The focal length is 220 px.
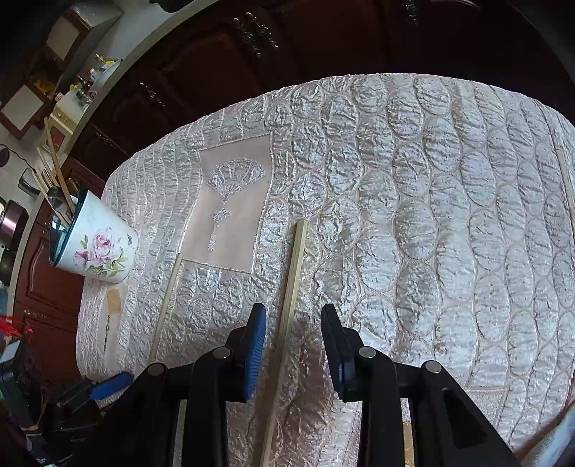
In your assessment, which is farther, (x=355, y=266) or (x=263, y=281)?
(x=263, y=281)

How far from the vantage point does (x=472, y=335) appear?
0.094m

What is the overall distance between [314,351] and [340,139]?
161 millimetres

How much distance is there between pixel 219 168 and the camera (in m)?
0.221

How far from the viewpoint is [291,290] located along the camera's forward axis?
0.507 ft

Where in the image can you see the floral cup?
[97, 248]

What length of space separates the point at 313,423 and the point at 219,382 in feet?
0.281

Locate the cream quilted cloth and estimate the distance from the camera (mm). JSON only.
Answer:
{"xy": [449, 216], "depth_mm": 125}

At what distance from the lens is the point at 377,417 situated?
4.7 centimetres

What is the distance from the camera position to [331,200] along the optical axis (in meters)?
0.167

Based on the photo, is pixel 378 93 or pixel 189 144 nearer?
pixel 378 93

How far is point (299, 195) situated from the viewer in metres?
0.178

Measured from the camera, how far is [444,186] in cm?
12.9

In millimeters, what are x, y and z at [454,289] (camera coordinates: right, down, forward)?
(104, 21, 110)

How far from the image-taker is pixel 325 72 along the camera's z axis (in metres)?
0.478

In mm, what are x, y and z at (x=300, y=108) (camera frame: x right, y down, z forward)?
(10, -130, 166)

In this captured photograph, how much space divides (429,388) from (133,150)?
1.184m

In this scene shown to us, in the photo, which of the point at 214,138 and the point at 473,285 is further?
the point at 214,138

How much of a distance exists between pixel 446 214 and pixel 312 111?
0.137m
